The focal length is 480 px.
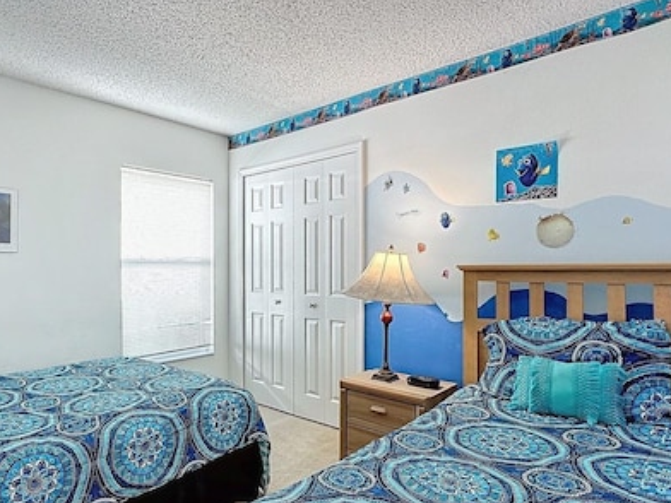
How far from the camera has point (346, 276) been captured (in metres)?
3.57

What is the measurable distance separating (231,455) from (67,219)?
198 cm

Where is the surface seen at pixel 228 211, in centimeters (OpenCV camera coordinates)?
(-100, -36, 429)

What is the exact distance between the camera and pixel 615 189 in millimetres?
2629

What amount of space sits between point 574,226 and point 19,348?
3.31 metres

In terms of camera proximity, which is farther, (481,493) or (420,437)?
(420,437)

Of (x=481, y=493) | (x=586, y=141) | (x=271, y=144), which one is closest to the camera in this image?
(x=481, y=493)

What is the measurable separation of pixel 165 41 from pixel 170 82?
57cm

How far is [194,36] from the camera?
2.46 m

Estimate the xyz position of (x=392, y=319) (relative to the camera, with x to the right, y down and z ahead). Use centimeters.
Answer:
(35, 45, 329)

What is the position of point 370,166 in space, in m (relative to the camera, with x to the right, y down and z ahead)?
(0.21, -0.58, 3.47)

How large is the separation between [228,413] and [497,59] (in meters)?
2.45

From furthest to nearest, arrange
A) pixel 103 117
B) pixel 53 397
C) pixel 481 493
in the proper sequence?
pixel 103 117 > pixel 53 397 > pixel 481 493

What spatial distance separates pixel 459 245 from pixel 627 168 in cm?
88

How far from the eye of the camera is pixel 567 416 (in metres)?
2.06

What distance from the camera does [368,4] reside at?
90.7 inches

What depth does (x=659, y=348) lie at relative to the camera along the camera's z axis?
7.19 ft

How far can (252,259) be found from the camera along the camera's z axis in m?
4.13

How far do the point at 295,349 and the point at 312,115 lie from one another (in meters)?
1.84

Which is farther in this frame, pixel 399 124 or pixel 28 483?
pixel 399 124

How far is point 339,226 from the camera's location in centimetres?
361

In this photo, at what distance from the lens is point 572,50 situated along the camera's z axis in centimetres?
274

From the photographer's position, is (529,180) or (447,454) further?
(529,180)
